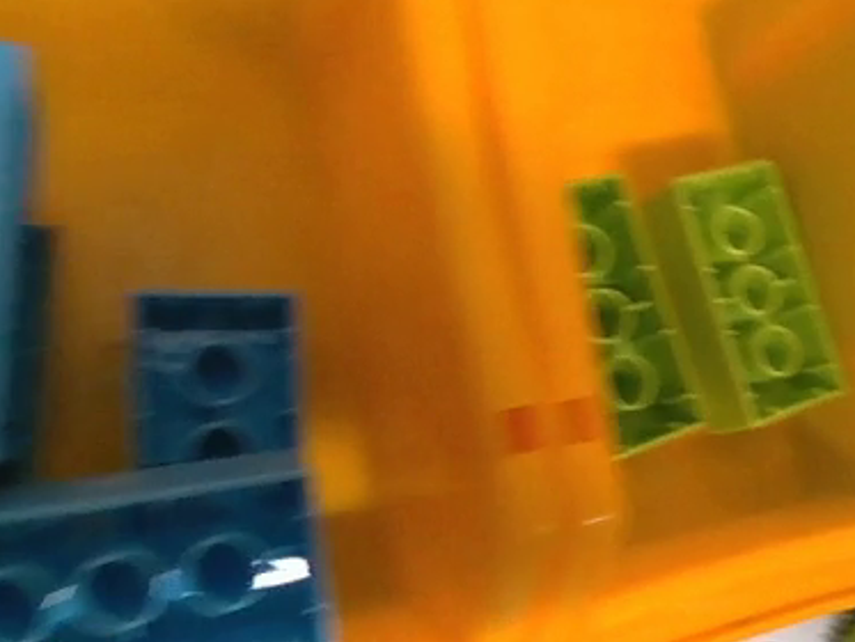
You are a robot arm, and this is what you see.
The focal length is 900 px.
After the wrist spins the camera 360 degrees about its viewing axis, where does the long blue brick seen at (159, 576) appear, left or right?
left
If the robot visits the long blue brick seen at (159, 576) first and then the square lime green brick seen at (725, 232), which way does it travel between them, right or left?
right
